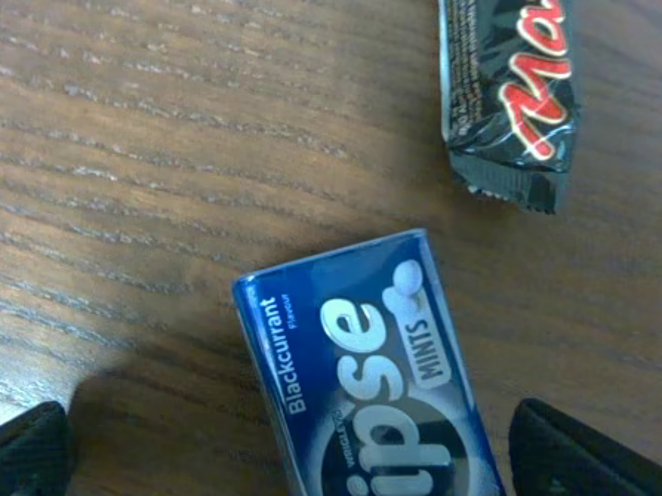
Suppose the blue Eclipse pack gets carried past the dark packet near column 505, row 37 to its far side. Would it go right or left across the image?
Right
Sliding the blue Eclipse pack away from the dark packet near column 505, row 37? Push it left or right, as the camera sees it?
Left
